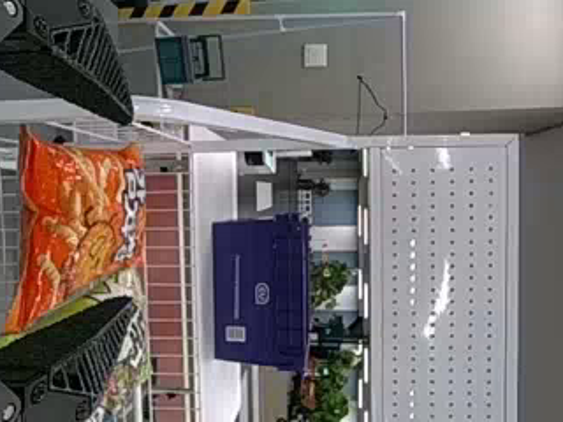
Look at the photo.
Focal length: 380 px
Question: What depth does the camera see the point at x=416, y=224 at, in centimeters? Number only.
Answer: 51.1

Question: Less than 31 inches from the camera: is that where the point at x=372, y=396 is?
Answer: yes

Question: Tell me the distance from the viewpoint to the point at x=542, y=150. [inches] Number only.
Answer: 101.5

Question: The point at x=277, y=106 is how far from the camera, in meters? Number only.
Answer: 2.197

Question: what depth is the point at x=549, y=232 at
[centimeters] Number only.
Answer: 249.7

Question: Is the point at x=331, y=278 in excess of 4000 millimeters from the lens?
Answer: yes

